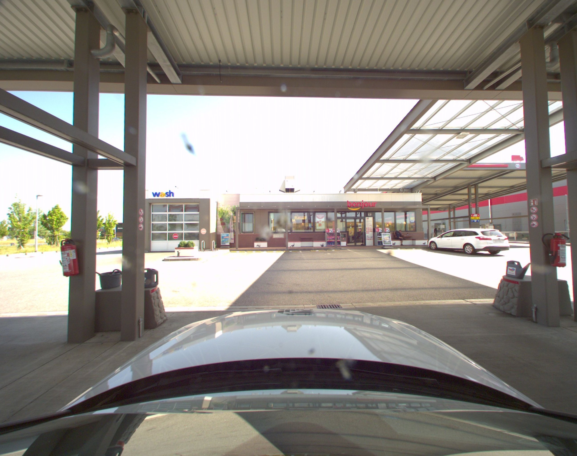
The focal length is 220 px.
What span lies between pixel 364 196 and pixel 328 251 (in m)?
6.28

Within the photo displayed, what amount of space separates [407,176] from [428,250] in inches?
214

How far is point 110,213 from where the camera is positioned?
3436 centimetres

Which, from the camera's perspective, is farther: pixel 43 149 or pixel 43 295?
pixel 43 295

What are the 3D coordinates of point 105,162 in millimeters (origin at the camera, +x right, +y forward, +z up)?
(-2723, 3145, 927)

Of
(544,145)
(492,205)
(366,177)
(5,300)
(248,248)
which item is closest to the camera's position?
(544,145)

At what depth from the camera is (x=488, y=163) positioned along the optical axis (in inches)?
665

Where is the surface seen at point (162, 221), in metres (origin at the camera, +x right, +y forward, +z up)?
(-9.49, 15.74, 0.34)

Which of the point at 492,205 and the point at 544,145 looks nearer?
the point at 544,145

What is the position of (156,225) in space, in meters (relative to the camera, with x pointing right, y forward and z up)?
(-11.14, 17.67, 0.10)

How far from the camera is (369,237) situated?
1798 centimetres

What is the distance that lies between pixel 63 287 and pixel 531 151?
433 inches

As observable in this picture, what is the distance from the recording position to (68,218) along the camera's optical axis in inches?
1094

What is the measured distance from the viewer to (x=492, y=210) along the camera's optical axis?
105 ft

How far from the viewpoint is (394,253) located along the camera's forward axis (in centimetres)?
1301

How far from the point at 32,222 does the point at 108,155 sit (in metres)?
30.1

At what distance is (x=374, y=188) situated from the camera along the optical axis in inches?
727

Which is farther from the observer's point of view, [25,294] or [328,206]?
[328,206]

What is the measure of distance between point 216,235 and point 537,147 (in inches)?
676

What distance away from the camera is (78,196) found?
310cm

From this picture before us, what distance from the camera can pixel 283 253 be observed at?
14.2m

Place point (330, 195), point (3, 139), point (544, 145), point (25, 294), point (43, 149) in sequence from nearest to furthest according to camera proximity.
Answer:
point (3, 139) → point (43, 149) → point (544, 145) → point (25, 294) → point (330, 195)

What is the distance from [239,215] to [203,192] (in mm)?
3281
